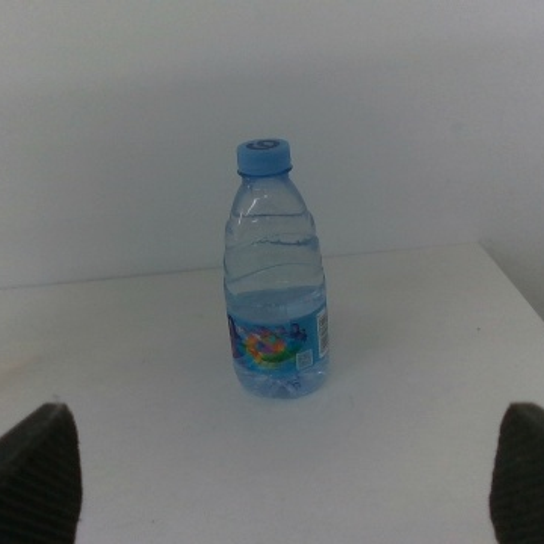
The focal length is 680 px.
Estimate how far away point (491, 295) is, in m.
0.560
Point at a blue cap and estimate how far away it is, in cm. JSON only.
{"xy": [262, 153], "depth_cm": 39.0}
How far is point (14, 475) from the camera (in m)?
0.090
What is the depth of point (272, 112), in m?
0.599
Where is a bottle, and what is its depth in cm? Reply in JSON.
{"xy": [272, 251], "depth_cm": 40.7}
